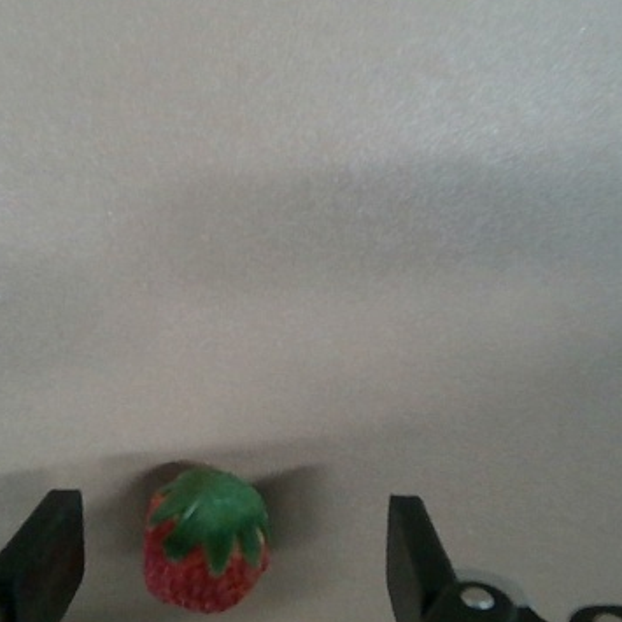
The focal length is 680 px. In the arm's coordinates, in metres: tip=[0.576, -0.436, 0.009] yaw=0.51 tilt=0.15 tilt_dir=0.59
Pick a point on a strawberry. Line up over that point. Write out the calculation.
Strawberry: pixel (207, 519)
Where the gripper would land: (234, 546)
Error right in the image ≈ -0.006 m
Error up in the image ≈ 0.010 m
Image right, in the arm's axes = (cos(yaw), sin(yaw)) = (cos(0.51), sin(0.51)) = (0.873, 0.488)
Image up, in the arm's axes = (-sin(yaw), cos(yaw)) = (-0.488, 0.873)
Move = error right · image right + error up · image up = -0.006 · (0.873, 0.488) + 0.010 · (-0.488, 0.873) = (-0.010, 0.006) m
Goal = tip + move = (0.576, -0.436) + (-0.010, 0.006) = (0.566, -0.430) m
Length of the move = √((-0.010)² + 0.006²) = 0.012 m
Lined up already (within 0.02 m)? 0.012 < 0.02, so yes
